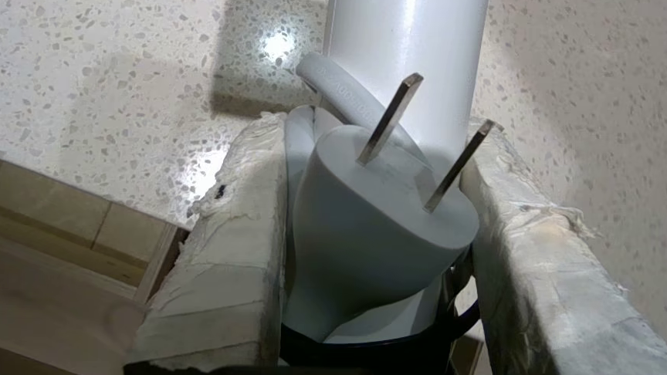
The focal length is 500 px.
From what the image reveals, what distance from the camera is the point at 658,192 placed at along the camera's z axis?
1.045 ft

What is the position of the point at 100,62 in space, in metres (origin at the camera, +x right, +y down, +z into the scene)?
(-0.123, -0.067, 0.259)

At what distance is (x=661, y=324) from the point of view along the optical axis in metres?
0.310

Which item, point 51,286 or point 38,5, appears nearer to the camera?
point 38,5

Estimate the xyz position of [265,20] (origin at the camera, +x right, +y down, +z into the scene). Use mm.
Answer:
(-39, -95, 276)

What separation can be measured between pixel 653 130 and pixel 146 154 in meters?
0.314

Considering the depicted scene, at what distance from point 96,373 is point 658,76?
2.647 feet

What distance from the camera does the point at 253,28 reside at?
27.5 cm

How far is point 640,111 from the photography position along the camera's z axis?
1.052 ft

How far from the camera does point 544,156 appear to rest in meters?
0.300

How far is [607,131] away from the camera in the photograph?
31.3 centimetres

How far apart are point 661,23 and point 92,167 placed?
14.62 inches

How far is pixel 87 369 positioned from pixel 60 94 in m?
0.646

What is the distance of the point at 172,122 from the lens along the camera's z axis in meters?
0.261

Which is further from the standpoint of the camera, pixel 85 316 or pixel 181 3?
pixel 85 316

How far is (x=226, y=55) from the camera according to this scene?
27.0 cm

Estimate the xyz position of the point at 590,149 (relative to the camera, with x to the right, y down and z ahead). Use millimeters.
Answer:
(160, -24, 308)

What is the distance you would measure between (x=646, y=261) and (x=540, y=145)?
101 millimetres

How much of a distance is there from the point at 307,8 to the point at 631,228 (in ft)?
0.789

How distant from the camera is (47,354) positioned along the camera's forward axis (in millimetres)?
756

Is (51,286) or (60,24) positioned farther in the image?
(51,286)
